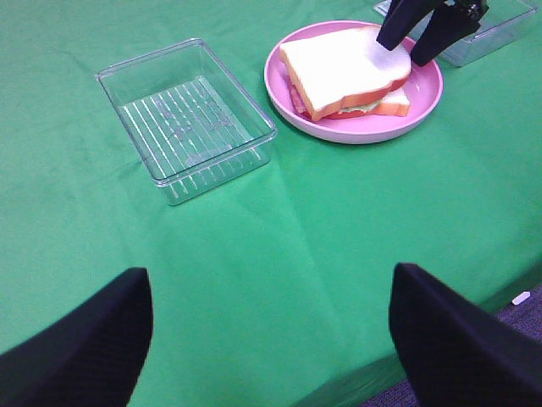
What is the Euclidean distance between point (x=396, y=48) and point (x=357, y=319), in mm? No need to be exact. Answer in a sentence. distance from point (x=396, y=48) to point (x=357, y=319) is roughly 318mm
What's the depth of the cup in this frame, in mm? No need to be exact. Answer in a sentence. I can't see the cup here.
